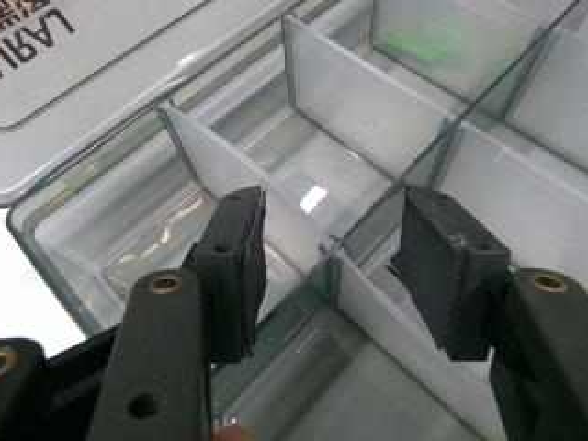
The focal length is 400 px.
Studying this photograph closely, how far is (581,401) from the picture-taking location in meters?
0.04

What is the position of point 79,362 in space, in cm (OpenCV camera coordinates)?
(-3.3, 2.2, 6.3)

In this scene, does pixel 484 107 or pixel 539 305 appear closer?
pixel 539 305

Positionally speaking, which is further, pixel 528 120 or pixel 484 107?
pixel 528 120

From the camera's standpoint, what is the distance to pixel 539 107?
0.14 meters

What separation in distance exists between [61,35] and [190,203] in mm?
120

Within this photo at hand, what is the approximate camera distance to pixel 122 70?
180mm

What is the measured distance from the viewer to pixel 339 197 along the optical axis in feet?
0.47

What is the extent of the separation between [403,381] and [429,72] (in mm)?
121

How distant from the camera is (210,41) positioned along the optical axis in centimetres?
18.3

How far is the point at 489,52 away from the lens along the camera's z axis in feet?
0.44

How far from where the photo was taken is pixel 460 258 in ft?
0.20

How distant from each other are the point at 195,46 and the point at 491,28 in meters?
0.12

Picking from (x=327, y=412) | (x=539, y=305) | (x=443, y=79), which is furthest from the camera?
(x=443, y=79)

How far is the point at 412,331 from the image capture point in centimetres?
8.4

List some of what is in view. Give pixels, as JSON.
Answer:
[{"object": "white divider wall", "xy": [285, 215]}]

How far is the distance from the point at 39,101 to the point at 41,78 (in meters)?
0.01

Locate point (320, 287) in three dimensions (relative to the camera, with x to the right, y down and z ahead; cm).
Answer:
(0.7, 1.6, 9.8)
